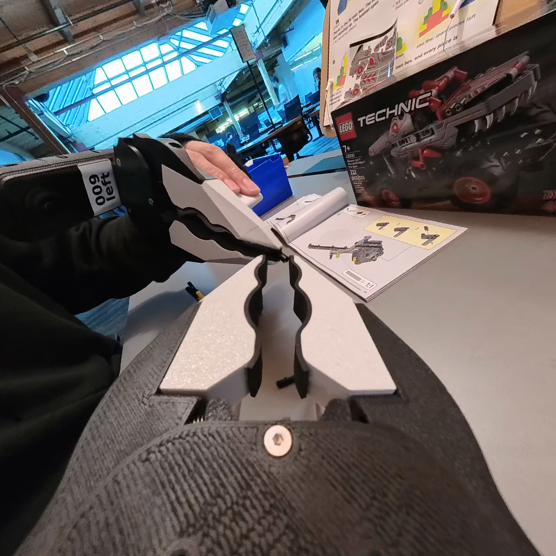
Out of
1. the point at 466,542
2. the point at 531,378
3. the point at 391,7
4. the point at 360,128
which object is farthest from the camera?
the point at 391,7

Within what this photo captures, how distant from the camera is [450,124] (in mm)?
214

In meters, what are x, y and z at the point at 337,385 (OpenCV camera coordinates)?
(0.016, 0.030, 0.065)

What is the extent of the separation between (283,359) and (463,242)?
204 millimetres

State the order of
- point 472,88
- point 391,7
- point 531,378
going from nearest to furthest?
point 531,378 < point 472,88 < point 391,7

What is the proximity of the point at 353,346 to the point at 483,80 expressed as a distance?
24.4cm

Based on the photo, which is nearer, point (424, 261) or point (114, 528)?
point (114, 528)

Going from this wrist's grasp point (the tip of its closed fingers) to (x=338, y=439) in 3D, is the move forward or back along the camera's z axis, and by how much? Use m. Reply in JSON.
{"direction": "back", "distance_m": 0.103}

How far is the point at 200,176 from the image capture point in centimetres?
15.1

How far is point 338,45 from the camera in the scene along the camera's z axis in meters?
0.427

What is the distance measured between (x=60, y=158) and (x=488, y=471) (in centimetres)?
26.5

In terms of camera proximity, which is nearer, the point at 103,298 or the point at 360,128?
the point at 360,128

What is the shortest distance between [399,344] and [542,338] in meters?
0.133

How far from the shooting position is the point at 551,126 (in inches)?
6.60

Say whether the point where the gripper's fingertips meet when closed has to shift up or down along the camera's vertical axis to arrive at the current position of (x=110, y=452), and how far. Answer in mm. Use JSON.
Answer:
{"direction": "down", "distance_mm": 52}

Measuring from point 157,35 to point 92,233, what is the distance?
19.218 ft

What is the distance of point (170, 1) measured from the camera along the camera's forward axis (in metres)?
3.911

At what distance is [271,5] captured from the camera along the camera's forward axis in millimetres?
4788

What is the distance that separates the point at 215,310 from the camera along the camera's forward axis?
3.54 inches

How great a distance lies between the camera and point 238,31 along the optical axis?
111.50 inches

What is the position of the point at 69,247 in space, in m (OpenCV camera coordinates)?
(-0.300, -0.044, 0.336)

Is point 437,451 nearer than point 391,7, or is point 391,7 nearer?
point 437,451

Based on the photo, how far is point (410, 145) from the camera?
0.254 metres

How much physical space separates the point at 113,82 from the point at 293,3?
4.146 metres

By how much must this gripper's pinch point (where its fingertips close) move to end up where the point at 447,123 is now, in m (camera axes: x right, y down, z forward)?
(0.157, -0.128, 0.063)

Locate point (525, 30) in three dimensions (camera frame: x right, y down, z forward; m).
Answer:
(0.161, -0.162, 0.152)

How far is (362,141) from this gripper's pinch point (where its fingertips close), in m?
0.242
